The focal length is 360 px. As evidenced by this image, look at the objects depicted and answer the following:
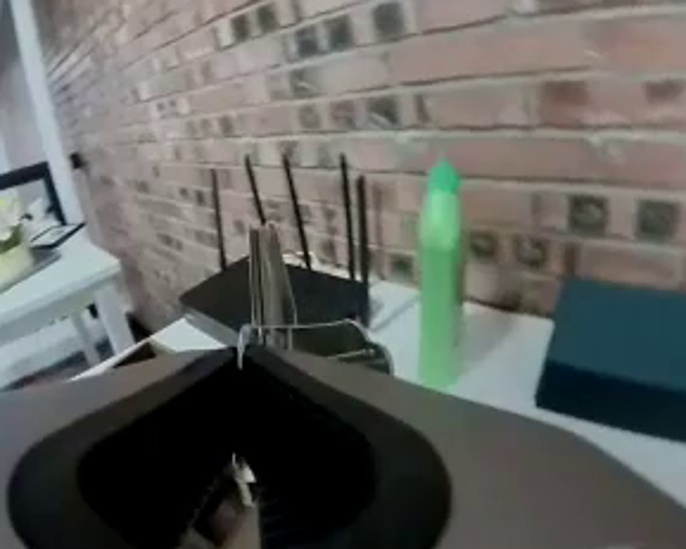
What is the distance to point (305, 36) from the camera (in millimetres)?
465

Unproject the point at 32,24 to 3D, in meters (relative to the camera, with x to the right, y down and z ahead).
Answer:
(-1.180, -0.919, 0.808)

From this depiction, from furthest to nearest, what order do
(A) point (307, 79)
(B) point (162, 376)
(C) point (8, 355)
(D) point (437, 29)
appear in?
1. (C) point (8, 355)
2. (A) point (307, 79)
3. (D) point (437, 29)
4. (B) point (162, 376)

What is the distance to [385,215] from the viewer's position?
0.554 metres

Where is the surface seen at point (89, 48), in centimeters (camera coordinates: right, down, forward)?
(-85.1, -74.5, 84.5)

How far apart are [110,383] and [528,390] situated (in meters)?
0.415

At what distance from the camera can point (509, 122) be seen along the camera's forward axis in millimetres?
392

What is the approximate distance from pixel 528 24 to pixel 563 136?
0.417ft

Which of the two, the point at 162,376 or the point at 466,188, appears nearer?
the point at 162,376

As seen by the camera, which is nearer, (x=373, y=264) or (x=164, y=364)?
(x=164, y=364)

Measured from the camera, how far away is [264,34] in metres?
0.498

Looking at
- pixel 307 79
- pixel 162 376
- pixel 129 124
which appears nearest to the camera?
pixel 162 376

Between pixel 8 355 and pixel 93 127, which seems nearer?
pixel 93 127

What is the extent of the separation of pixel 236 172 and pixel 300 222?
0.247m

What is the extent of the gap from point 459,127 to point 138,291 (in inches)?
60.24

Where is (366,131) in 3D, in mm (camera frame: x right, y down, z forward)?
(41, -203, 500)

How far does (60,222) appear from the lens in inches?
48.76

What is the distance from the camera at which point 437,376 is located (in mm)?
411

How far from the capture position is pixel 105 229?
1.452 meters

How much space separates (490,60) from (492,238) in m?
0.223

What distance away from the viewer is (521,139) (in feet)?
1.297

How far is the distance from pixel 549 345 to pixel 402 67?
0.361 m

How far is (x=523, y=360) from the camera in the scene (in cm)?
43.0
